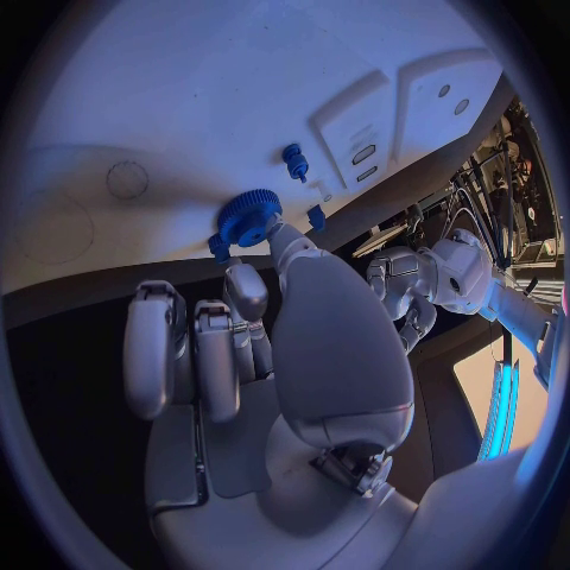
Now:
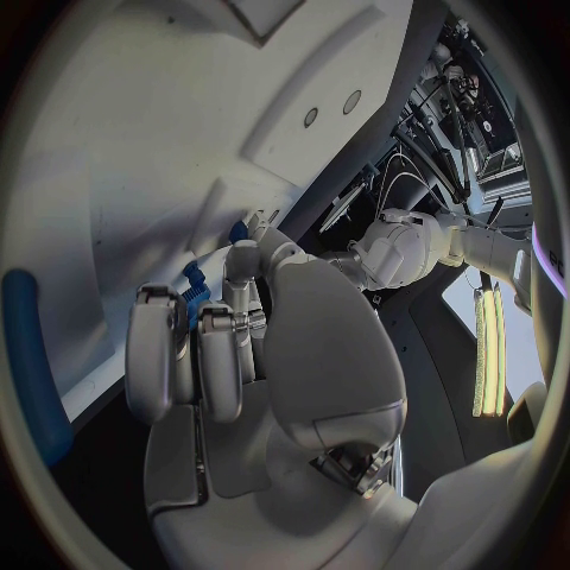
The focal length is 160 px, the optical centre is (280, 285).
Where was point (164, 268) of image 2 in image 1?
[281, 114]
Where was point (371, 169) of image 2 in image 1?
[418, 212]
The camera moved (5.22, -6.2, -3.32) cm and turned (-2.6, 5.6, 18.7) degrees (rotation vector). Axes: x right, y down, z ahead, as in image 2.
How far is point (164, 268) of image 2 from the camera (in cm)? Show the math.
Same point in image 1: (281, 114)
Lens distortion: too large to triangulate
Depth by eye ≈ 9.5 cm
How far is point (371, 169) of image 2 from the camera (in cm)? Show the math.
Same point in image 1: (418, 212)
Lens distortion: too large to triangulate
Depth by eye ≈ 99.2 cm
